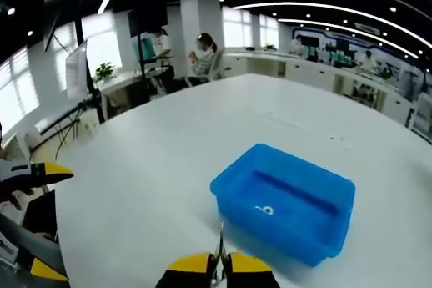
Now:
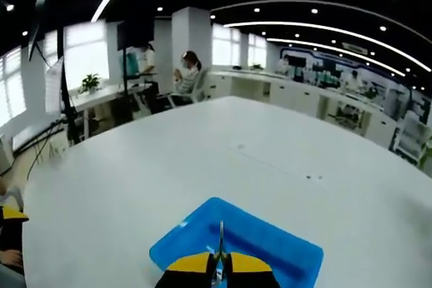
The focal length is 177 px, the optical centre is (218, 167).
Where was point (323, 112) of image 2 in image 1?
[338, 91]
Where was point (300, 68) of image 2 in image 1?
[313, 47]
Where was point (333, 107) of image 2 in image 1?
[348, 86]
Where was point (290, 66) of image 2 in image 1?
[303, 46]
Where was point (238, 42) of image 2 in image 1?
[250, 24]
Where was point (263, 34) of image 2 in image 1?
[274, 15]
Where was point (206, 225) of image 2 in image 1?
[252, 171]
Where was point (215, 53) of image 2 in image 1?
[227, 36]
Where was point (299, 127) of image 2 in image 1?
[319, 99]
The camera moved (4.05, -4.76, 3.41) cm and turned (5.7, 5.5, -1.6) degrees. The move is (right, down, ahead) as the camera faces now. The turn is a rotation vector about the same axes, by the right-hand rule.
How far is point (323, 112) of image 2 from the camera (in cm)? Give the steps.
Match in image 1: (338, 91)
Lens distortion: too large to triangulate
Estimated depth ≈ 236.6 cm
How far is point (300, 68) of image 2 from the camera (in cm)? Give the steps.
Match in image 1: (313, 47)
Lens distortion: too large to triangulate
Estimated depth ≈ 417.4 cm
